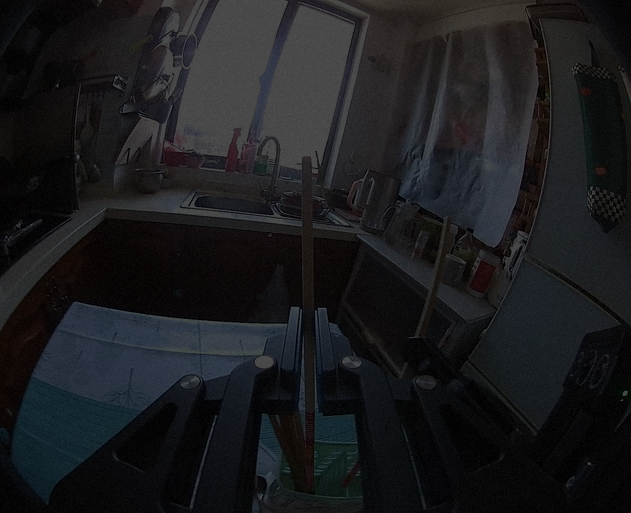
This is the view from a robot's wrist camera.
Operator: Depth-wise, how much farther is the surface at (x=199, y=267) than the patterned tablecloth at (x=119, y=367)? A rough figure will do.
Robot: Along the optical axis, the surface at (x=199, y=267) is offset behind the patterned tablecloth at (x=119, y=367) by 55cm.
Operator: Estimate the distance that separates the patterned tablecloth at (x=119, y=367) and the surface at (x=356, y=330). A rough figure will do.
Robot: The patterned tablecloth at (x=119, y=367) and the surface at (x=356, y=330) are 83cm apart.
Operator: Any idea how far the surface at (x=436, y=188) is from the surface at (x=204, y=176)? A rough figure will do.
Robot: The direct distance between the surface at (x=436, y=188) and the surface at (x=204, y=176) works out to 115cm.
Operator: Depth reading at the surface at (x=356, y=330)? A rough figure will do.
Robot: The camera sees the surface at (x=356, y=330) at a depth of 93cm.
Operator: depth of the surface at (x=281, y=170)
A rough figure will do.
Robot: Relative to the camera, the surface at (x=281, y=170) sits at a depth of 135cm.
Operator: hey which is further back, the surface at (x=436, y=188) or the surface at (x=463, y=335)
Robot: Between the surface at (x=436, y=188) and the surface at (x=463, y=335), the one lying at greater depth is the surface at (x=436, y=188).
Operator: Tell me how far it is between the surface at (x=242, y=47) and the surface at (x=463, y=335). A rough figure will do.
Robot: A straight line from the surface at (x=242, y=47) to the surface at (x=463, y=335) would be 170cm long.
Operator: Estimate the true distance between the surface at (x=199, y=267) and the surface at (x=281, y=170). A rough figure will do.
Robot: The surface at (x=199, y=267) and the surface at (x=281, y=170) sit about 78cm from each other.
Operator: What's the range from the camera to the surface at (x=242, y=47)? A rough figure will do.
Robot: The scene depth at the surface at (x=242, y=47) is 101cm.
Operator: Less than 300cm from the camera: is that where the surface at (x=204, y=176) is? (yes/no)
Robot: Yes
